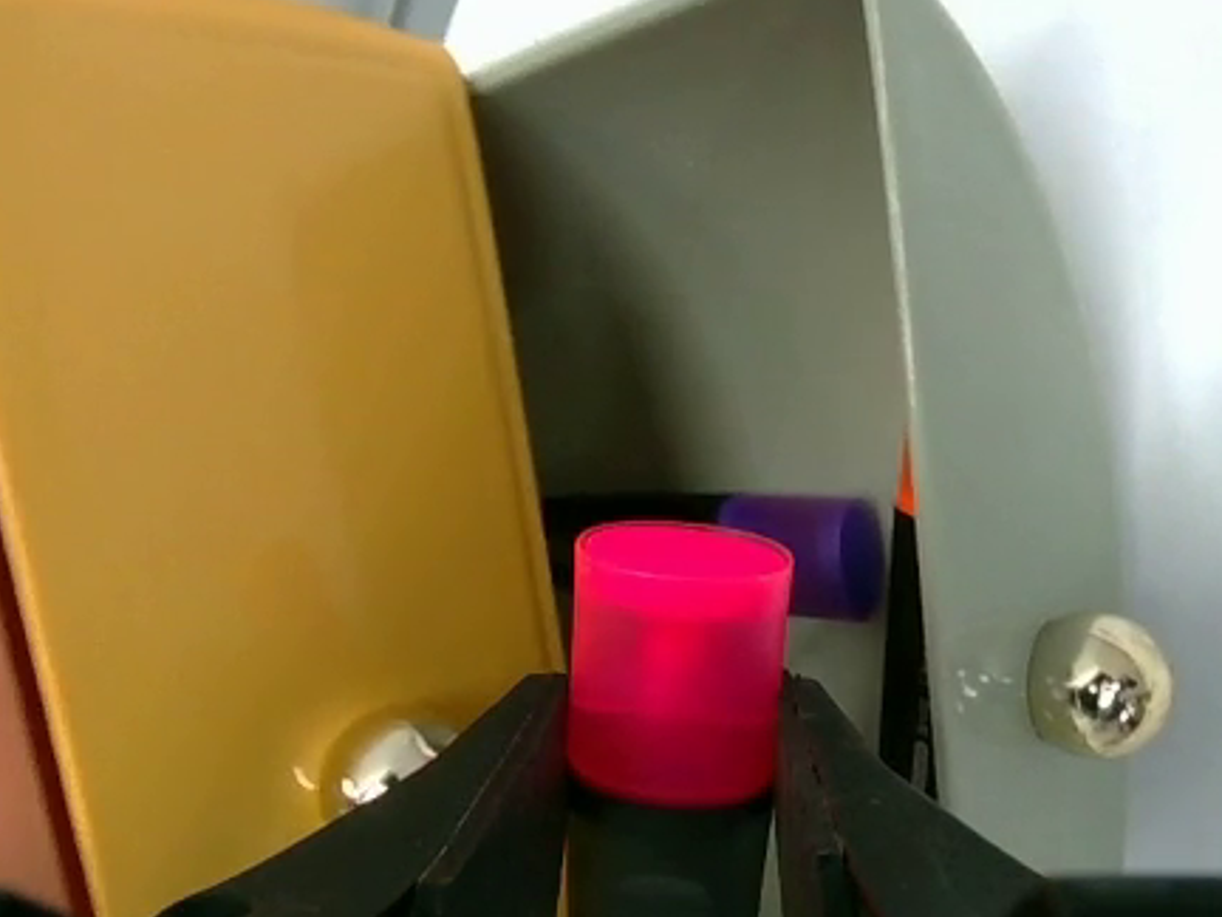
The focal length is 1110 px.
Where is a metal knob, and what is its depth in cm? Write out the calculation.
Position in the image: (1104, 686)
Opposite edges: (1028, 686), (1172, 686)
Span in pixels = 1172 - 1028 = 144 px
Actual span: about 2.1 cm
Depth = focal length * actual span / span in pixels = 1110 * 2.1 / 144 = 16.2 cm
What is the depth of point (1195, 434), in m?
0.209
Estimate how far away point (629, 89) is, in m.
0.169
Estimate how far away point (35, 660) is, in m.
0.132
